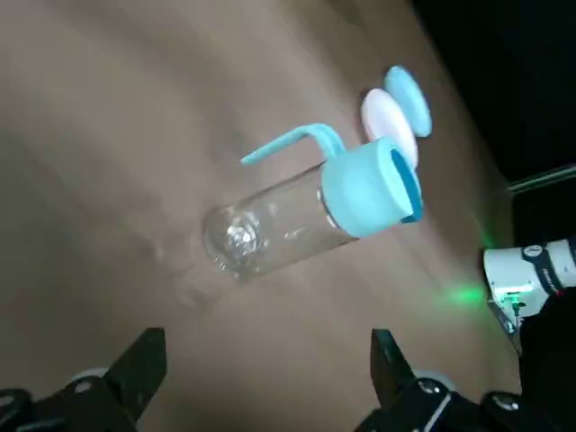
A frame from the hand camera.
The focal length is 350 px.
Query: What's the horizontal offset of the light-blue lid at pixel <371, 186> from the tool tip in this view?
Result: Right 62 mm.
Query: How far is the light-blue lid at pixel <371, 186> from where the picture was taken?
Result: 237 mm.
